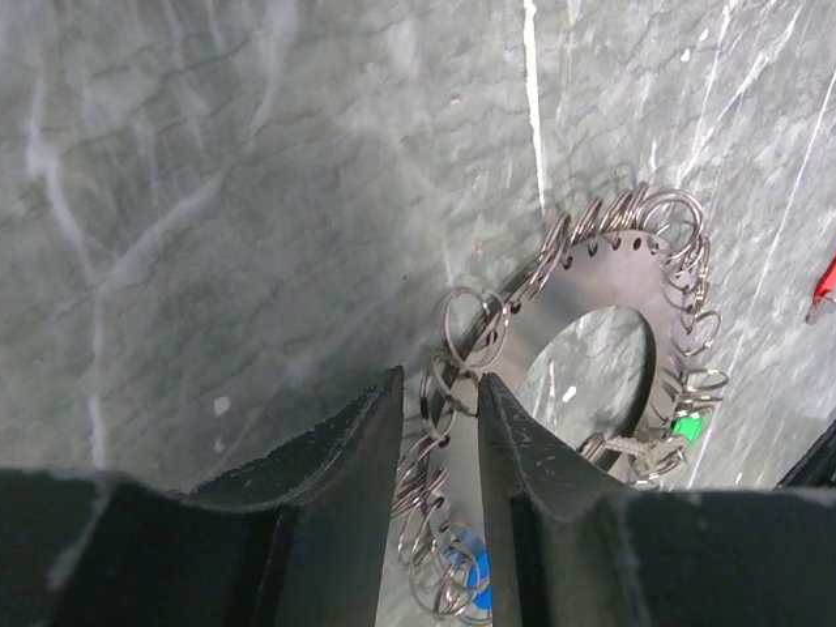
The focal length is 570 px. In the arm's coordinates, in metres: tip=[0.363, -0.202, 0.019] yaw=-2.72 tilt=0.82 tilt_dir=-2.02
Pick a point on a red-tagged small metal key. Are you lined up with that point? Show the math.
Red-tagged small metal key: pixel (824, 303)
Spot straight below the gripper: (415, 368)
Error right in the image ≈ 0.311 m
Error up in the image ≈ -0.054 m (measured in the arm's xy plane; from this camera angle, the point appears above the landing spot)
Image right, in the arm's axes = (cos(yaw), sin(yaw)) = (cos(-2.72), sin(-2.72)) = (-0.912, -0.409)
Image up, in the arm's axes = (-sin(yaw), cos(yaw)) = (0.409, -0.912)
Move = error right × image right + error up × image up = 0.311 × (-0.912, -0.409) + (-0.054) × (0.409, -0.912) = (-0.306, -0.078) m
Goal = tip + move = (0.363, -0.202) + (-0.306, -0.078) = (0.057, -0.280) m
Length of the move = √((-0.306)² + (-0.078)²) = 0.316 m
Lined up (within 0.02 m)? 0.316 ≥ 0.02, so no
